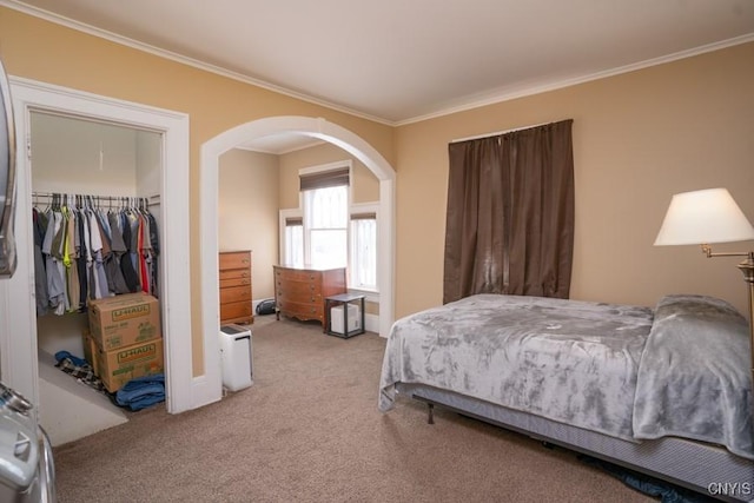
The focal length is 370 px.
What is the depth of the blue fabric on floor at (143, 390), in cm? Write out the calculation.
Opposite edges: (114, 401), (165, 384)
Actual size ≈ 42.1 cm
Apparent size = sqrt((165 - 114)^2 + (401 - 384)^2) = 54 px
Depth = focal length * actual size / apparent size = 370 * 42.1 / 54 = 288.5 cm
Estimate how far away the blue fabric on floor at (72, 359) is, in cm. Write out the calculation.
Opposite edges: (54, 356), (86, 360)
Actual size ≈ 30.8 cm
Apparent size = sqrt((86 - 54)^2 + (360 - 356)^2) = 32 px
Depth = focal length * actual size / apparent size = 370 * 30.8 / 32 = 356.1 cm
